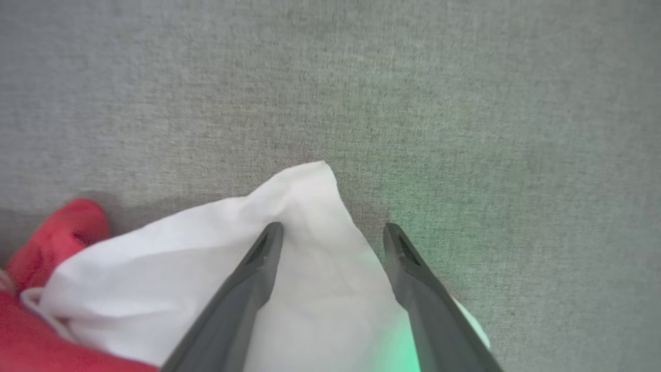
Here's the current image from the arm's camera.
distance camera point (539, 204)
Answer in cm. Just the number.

12.0

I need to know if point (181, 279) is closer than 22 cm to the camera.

yes

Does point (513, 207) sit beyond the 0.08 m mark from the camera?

yes

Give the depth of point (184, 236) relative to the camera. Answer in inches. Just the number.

3.7

